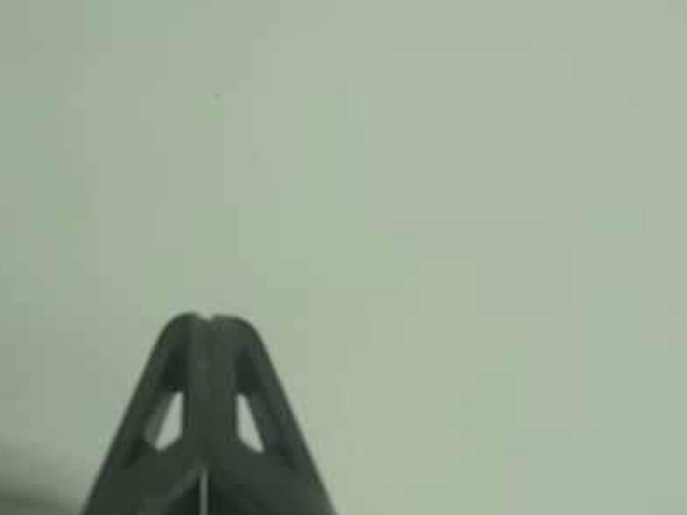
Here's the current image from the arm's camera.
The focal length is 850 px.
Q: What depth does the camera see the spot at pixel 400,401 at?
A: The spot at pixel 400,401 sits about 69.5 cm away.
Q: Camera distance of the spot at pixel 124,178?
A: Somewhere near 58.3 cm.
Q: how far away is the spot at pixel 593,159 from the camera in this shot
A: I'd estimate 59.6 cm.
